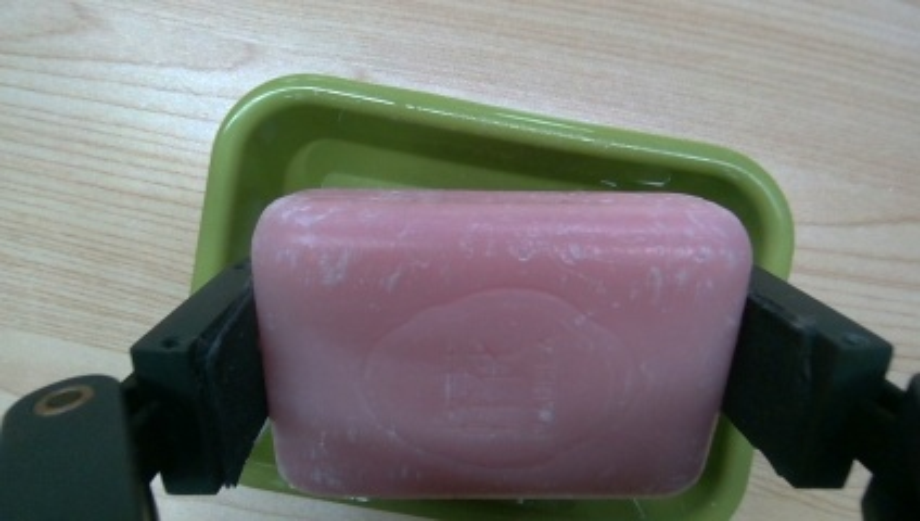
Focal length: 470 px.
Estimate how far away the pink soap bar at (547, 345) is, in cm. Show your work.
Real size ≈ 7.5 cm
Edge pixels: (264, 342), (733, 348)
Size in the image = √((733 − 264)² + (348 − 342)²) = 469 px
Distance = focal length × real size ÷ size in the image = 470 × 7.5 ÷ 469 = 7.5 cm
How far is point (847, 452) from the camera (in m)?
0.066
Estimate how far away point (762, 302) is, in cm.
7.4
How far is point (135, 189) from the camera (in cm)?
13.7
